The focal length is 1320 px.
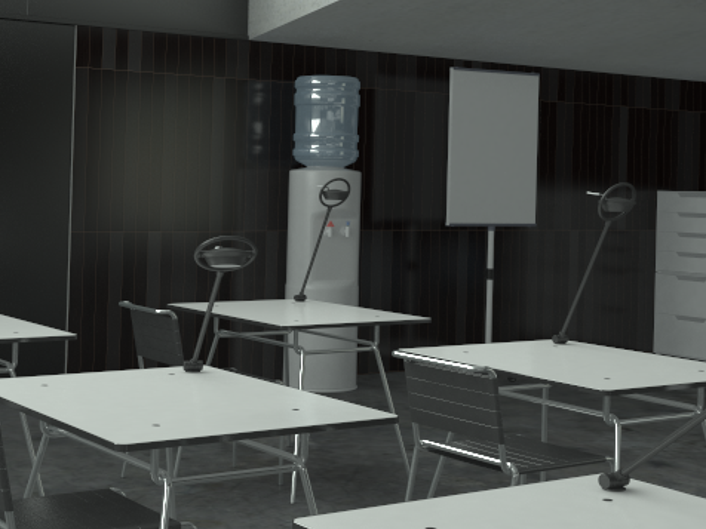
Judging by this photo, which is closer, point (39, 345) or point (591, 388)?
point (591, 388)

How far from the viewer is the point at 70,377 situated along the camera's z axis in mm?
3425

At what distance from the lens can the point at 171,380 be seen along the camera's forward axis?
135 inches

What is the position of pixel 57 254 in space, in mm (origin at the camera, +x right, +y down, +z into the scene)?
(-1562, -55, 6891)

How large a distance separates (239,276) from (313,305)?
2.05 m

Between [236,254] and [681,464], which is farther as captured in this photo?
[681,464]

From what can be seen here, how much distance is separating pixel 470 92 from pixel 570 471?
308cm

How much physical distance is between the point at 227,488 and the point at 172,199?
2.55m

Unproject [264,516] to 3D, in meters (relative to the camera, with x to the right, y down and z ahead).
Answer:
(-0.31, 0.88, 4.68)

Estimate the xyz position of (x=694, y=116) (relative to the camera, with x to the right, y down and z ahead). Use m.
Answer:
(2.52, -1.10, 9.77)

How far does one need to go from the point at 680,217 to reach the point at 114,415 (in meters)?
7.07

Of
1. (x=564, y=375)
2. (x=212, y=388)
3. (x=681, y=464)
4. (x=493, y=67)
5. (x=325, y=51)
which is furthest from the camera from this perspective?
(x=493, y=67)

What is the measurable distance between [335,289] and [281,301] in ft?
5.42

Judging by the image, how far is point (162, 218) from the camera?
7.22 meters

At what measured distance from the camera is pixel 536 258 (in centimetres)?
891

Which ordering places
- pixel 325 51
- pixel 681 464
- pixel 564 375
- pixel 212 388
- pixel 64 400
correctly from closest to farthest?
pixel 64 400 < pixel 212 388 < pixel 564 375 < pixel 681 464 < pixel 325 51

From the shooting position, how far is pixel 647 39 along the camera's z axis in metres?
8.22

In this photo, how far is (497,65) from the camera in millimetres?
8608

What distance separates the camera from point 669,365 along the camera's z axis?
157 inches

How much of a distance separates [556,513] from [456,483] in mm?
3149

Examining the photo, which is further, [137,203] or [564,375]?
[137,203]

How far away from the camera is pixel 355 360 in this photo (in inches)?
297

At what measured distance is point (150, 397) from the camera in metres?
3.14
